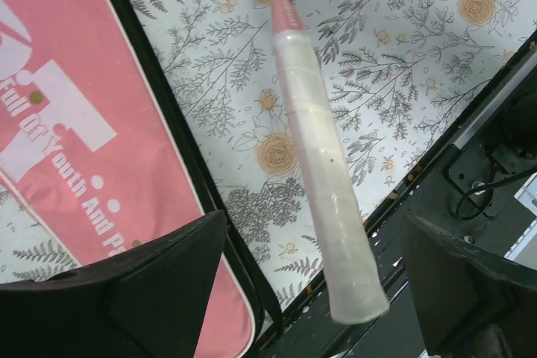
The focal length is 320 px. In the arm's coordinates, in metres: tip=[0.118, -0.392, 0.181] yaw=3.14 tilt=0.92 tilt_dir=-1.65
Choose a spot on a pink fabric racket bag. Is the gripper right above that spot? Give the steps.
Pink fabric racket bag: pixel (94, 173)
Spot straight below the gripper: (296, 208)
Gap right in the picture ≈ -0.174 m
Gap up in the picture ≈ 0.033 m
Picture right, in the arm's axes = (cos(yaw), sin(yaw)) = (cos(3.14), sin(3.14)) = (-1.000, 0.002)
Picture up, in the arm's axes = (-sin(yaw), cos(yaw)) = (-0.002, -1.000)
Move = gap right × picture right + gap up × picture up = -0.174 × (-1.000, 0.002) + 0.033 × (-0.002, -1.000) = (0.174, -0.033) m
New position = tip + move = (0.118, -0.392) + (0.174, -0.033) = (0.292, -0.425) m
Distance to move = √(0.174² + (-0.033)²) = 0.177 m
Lined up (within 0.02 m)? 0.177 ≥ 0.02, so no
